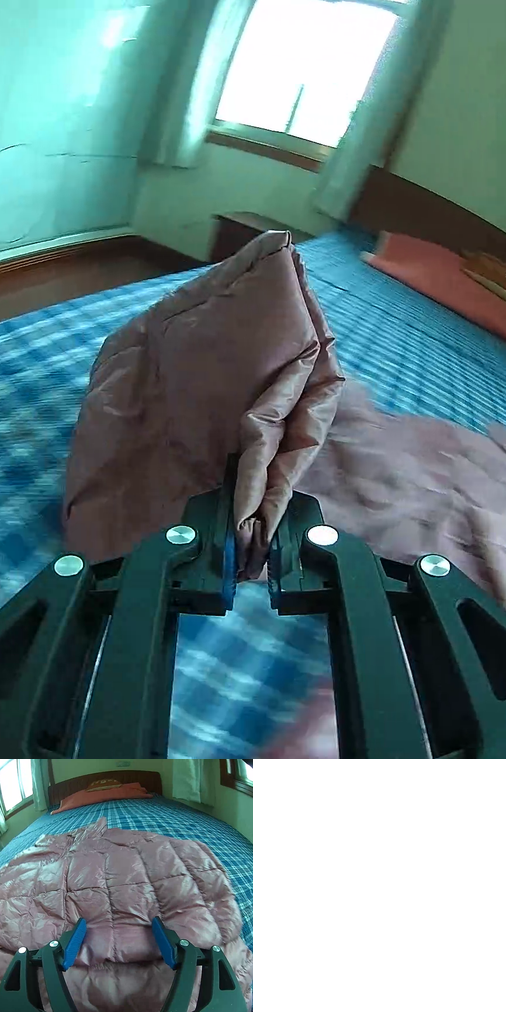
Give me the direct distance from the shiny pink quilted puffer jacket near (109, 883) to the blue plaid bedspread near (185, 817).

~510 mm

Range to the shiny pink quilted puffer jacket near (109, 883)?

It's about 145 mm away.

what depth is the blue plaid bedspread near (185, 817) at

Looks like 434 mm.

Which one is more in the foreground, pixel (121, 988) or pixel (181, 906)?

That's pixel (121, 988).

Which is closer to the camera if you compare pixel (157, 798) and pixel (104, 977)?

Pixel (104, 977), I think.

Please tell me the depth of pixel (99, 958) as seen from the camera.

Maybe 89 mm.

